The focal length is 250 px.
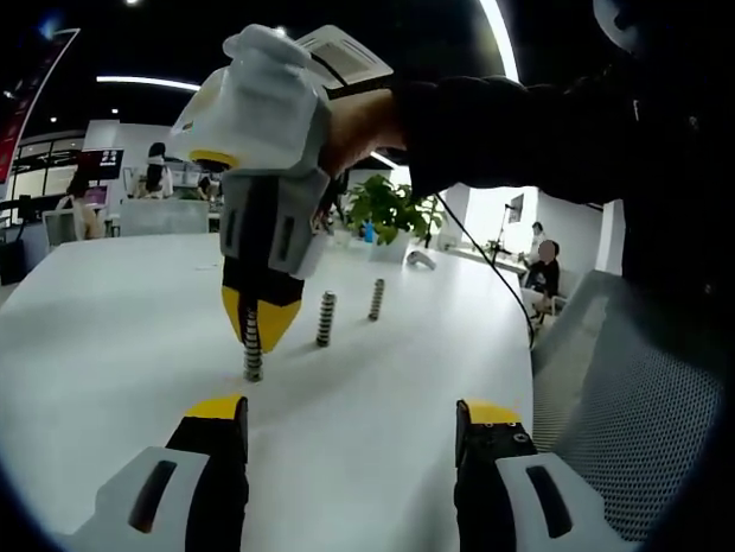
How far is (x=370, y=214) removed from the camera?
36.19 inches

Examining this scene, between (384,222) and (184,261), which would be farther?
(384,222)

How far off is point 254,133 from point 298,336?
0.728 feet

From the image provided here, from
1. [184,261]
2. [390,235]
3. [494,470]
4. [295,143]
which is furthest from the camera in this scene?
[390,235]

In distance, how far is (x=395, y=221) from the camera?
90.3 centimetres

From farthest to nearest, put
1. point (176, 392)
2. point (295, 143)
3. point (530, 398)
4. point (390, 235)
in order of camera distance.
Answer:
point (390, 235) > point (530, 398) > point (176, 392) > point (295, 143)

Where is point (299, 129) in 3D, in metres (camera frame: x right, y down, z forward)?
(-0.032, -0.070, 0.103)

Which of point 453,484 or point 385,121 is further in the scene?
point 385,121

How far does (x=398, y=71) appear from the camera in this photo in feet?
7.636

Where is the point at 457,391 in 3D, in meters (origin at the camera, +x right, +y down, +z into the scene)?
(0.086, 0.108, 0.210)

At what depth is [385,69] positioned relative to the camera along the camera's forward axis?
6.337 ft

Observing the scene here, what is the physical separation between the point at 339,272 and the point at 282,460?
20.60 inches

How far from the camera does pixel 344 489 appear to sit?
0.327 feet

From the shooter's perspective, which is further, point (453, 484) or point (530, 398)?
point (530, 398)

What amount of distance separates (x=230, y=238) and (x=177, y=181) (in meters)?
4.614

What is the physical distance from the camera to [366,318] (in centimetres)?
35.4

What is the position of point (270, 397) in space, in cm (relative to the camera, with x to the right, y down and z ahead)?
(-7.2, 9.1, 16.3)

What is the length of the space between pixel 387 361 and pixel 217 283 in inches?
12.49

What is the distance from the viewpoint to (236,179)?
14.8cm

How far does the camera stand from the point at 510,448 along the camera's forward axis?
6.5 cm

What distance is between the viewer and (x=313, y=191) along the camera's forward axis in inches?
5.34

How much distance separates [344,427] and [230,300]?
12.2 cm
